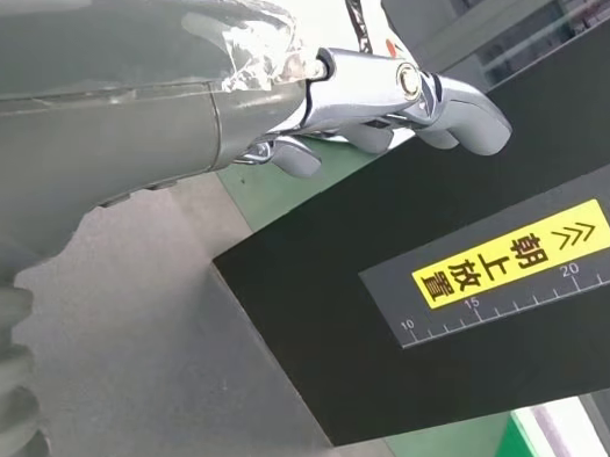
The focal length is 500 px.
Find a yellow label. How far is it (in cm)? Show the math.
Location: (571, 234)
Opposite edges: (421, 290), (606, 221)
Span in pixels = sqrt((606 - 421)^2 + (290 - 221)^2) = 197 px
Physical span ≈ 8.1 cm
Distance = focal length * physical span / span in pixels = 500 * 8.1 / 197 = 20.6 cm
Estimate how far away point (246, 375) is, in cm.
26.5
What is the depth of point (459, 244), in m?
0.21
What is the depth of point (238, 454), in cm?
24.5
